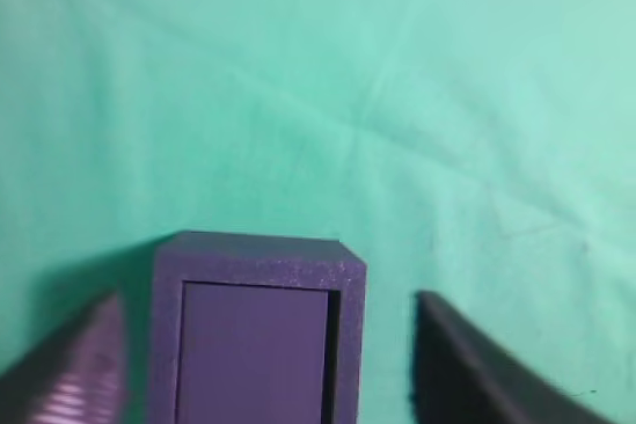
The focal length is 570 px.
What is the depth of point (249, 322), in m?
0.220
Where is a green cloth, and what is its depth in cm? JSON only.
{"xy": [402, 82], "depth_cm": 29.3}
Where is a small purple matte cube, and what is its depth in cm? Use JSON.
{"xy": [258, 314], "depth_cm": 22.0}
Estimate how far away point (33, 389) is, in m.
0.078
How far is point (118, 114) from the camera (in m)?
0.293
